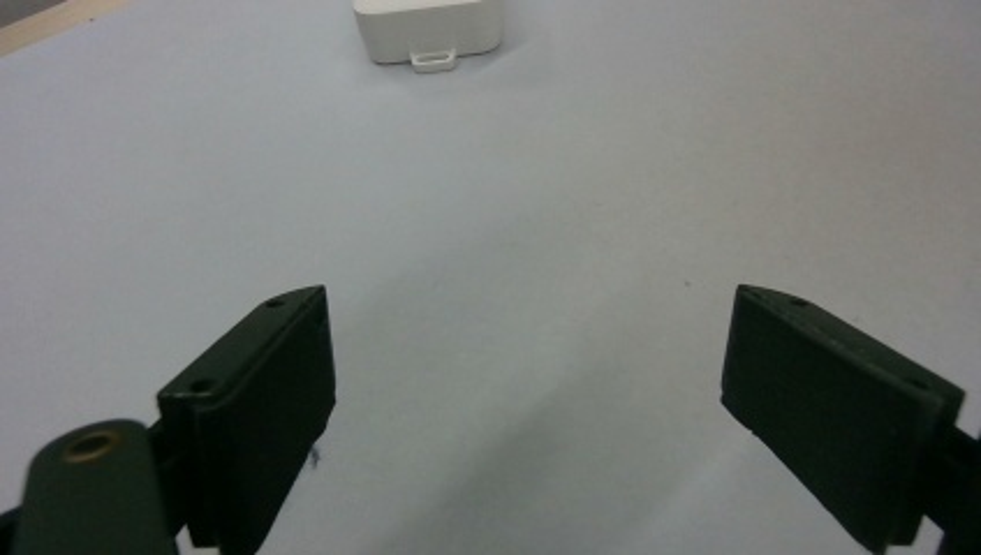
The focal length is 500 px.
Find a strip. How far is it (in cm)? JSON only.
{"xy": [426, 28], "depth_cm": 24.3}
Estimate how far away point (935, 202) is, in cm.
18.8
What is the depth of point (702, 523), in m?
0.14
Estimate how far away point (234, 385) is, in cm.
6.5
